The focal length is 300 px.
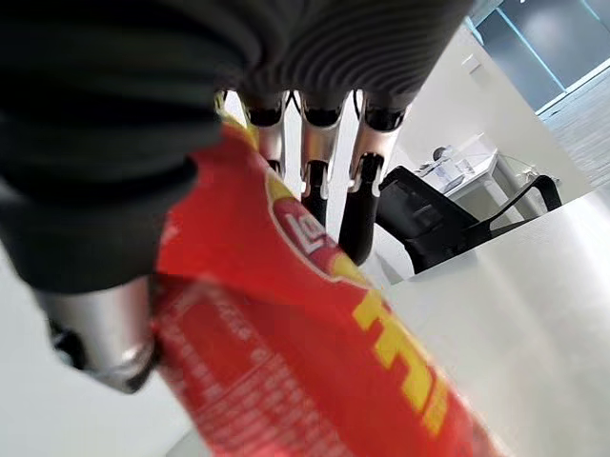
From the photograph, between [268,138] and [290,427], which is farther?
[268,138]

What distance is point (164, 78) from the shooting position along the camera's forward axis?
1.91 inches

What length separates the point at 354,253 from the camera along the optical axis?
0.156m

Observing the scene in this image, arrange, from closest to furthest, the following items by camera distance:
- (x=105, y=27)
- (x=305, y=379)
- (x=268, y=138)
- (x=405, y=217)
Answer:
(x=105, y=27)
(x=305, y=379)
(x=268, y=138)
(x=405, y=217)

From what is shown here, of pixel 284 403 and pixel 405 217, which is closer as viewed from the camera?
pixel 284 403

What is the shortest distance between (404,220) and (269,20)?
3.926ft

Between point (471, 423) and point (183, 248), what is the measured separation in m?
0.096

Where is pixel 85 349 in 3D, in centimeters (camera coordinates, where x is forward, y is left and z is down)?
(6.5, 4.4, 2.3)

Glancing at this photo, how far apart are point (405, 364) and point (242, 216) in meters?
0.062

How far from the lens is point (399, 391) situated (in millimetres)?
80

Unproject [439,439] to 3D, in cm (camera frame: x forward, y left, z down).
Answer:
(7.9, -3.9, 5.1)

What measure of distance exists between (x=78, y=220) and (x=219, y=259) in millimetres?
37

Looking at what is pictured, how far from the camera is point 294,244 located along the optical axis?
8.5cm

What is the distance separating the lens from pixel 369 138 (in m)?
0.127

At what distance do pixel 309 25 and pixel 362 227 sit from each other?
0.100 m

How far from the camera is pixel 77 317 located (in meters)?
0.061

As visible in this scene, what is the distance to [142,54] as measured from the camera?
45 millimetres

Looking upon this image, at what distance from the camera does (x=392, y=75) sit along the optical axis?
0.264 feet

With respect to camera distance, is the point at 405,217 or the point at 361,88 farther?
the point at 405,217

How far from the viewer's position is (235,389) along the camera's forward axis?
77 mm

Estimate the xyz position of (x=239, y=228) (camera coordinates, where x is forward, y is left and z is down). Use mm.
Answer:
(84, 14, -4)

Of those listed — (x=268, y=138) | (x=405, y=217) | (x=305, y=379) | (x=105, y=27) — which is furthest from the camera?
(x=405, y=217)

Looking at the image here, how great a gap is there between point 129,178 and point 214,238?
0.033 metres
